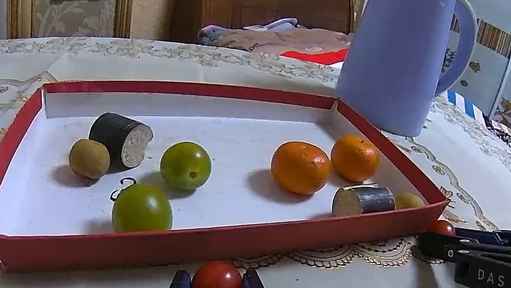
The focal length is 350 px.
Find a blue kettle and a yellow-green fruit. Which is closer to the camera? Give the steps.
Blue kettle: at (392, 74), depth ≈ 40.3 cm
Yellow-green fruit: at (89, 156), depth ≈ 22.1 cm
Compare the depths: 22.1 < 40.3
Answer: yellow-green fruit
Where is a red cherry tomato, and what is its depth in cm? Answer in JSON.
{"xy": [217, 281], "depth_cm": 14.1}
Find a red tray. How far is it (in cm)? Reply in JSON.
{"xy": [37, 216], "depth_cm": 19.8}
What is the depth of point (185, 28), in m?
1.164
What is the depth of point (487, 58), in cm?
242.9
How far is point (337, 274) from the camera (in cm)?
20.3
